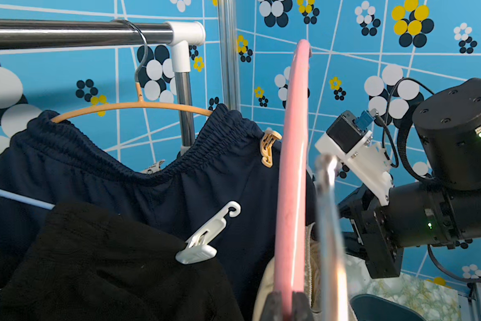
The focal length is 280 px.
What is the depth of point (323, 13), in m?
0.673
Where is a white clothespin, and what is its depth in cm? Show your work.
Pixel: (207, 237)
Edge pixels: (185, 264), (241, 208)
Size in pixels = sqrt((241 - 185)**2 + (264 - 208)**2) = 79 px
Real size ~ 6.8 cm
Depth = focal length * real size / size in pixels = 280 * 6.8 / 79 = 24.1 cm
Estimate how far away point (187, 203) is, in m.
0.353
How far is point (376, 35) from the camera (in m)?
0.637
